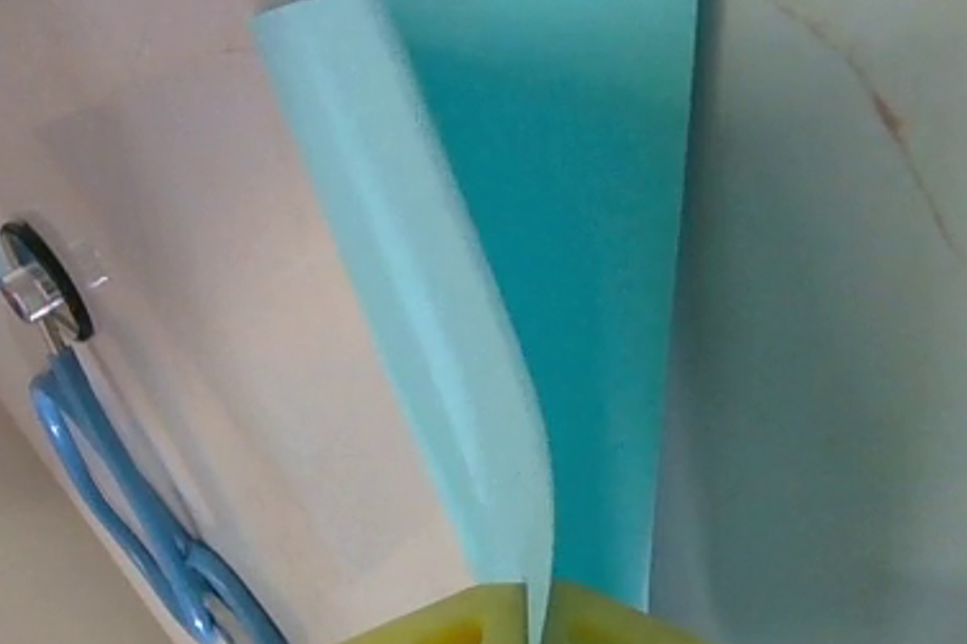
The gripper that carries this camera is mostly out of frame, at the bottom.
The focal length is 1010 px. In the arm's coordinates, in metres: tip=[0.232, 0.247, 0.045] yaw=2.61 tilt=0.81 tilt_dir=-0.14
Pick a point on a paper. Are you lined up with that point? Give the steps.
Paper: at (488, 98)
Going straight down, the gripper lands at: (747, 431)
Offset right in the image ≈ -0.031 m
Offset up in the image ≈ 0.033 m
Image right, in the arm's axes = (cos(yaw), sin(yaw)) = (cos(2.61), sin(2.61)) = (-0.862, 0.507)
Image up, in the arm's axes = (-sin(yaw), cos(yaw)) = (-0.507, -0.862)
Move = offset right · image right + offset up · image up = -0.031 · (-0.862, 0.507) + 0.033 · (-0.507, -0.862) = (0.010, -0.044) m
Target = tip + move = (0.232, 0.247) + (0.010, -0.044) = (0.242, 0.203) m
Length of the move = √(0.010² + (-0.044)²) = 0.045 m
Lined up (within 0.02 m)? 0.045 ≥ 0.02, so no
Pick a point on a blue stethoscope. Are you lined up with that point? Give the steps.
Blue stethoscope: at (198, 586)
Going straight down, the gripper lands at: (747, 431)
Offset right in the image ≈ -0.203 m
Offset up in the image ≈ -0.270 m
Image right, in the arm's axes = (cos(yaw), sin(yaw)) = (cos(2.61), sin(2.61)) = (-0.862, 0.507)
Image up, in the arm's axes = (-sin(yaw), cos(yaw)) = (-0.507, -0.862)
Move = offset right · image right + offset up · image up = -0.203 · (-0.862, 0.507) + (-0.270) · (-0.507, -0.862) = (0.312, 0.130) m
Target = tip + move = (0.232, 0.247) + (0.312, 0.130) = (0.544, 0.377) m
Length of the move = √(0.312² + 0.130²) = 0.338 m
Lined up (within 0.02 m)? 0.338 ≥ 0.02, so no
